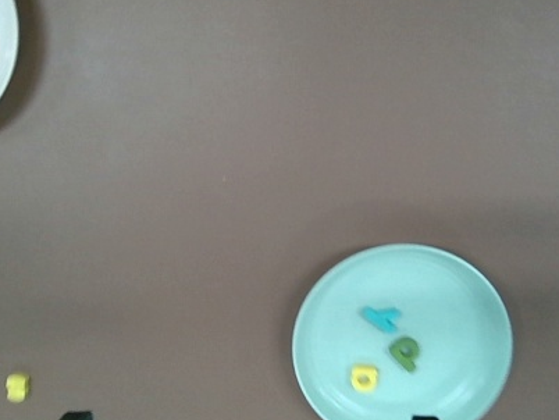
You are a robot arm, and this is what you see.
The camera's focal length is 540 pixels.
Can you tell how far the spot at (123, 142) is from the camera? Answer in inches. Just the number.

19.5

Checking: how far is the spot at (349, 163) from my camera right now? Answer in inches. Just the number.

19.0

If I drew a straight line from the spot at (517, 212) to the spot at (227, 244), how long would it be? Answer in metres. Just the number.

0.266

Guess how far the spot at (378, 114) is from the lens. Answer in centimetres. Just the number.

47.5

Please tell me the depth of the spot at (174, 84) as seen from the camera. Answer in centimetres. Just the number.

48.4

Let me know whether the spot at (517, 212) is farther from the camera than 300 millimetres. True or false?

True

